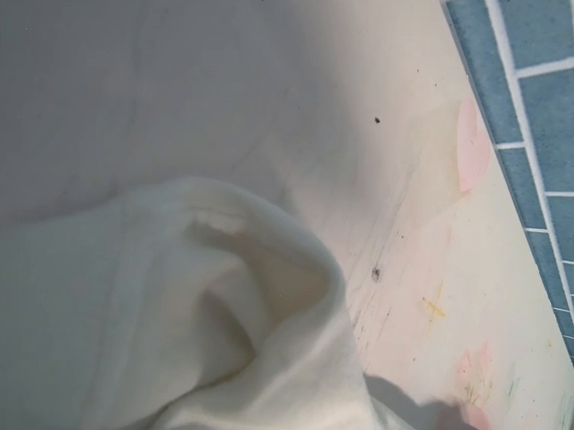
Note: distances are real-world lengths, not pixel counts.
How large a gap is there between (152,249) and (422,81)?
0.455 feet

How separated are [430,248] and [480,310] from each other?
0.091 meters

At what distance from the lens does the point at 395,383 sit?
6.19 inches

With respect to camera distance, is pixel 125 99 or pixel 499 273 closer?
pixel 125 99

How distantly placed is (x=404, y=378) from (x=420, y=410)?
0.100 feet

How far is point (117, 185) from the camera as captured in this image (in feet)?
0.286

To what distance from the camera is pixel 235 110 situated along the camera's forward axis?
0.105 m

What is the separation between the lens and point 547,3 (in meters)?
0.172

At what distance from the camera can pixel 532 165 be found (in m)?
0.258

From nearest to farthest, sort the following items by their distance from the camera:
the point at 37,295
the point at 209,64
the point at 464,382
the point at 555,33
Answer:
the point at 37,295 → the point at 209,64 → the point at 555,33 → the point at 464,382

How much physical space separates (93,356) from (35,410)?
1.3 centimetres

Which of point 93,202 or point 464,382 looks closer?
point 93,202

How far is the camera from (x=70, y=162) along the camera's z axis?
82 mm

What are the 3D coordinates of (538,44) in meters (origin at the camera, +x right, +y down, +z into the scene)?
(0.149, -0.095, 0.189)

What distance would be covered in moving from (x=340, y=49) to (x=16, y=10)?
0.288ft

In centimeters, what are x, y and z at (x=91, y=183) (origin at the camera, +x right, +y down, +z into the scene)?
(-4.1, -0.6, 8.4)

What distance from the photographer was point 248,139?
0.352 feet

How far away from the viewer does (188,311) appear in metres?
0.094

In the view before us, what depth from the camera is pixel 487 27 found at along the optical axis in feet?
0.653

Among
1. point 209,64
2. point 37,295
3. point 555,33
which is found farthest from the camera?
point 555,33

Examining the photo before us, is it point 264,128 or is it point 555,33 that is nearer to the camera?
point 264,128

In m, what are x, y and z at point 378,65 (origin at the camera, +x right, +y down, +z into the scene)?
(0.039, -0.056, 0.142)

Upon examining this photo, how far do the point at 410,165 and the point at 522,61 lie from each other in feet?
0.394
